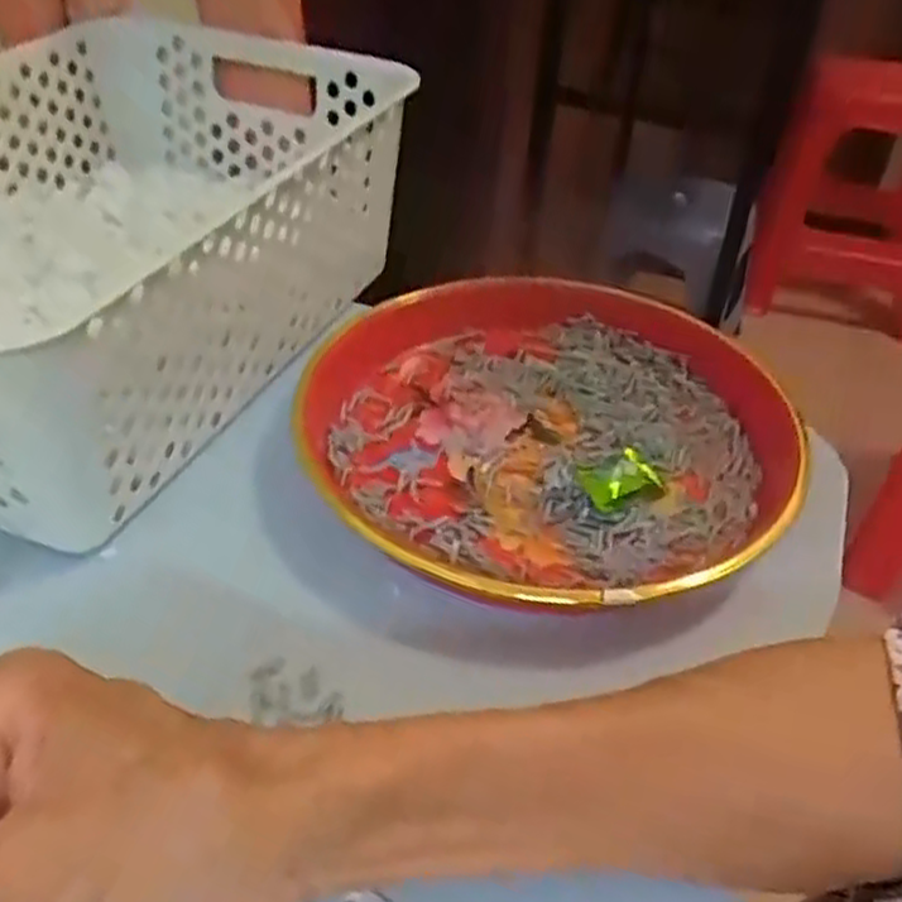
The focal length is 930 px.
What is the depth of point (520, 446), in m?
0.40
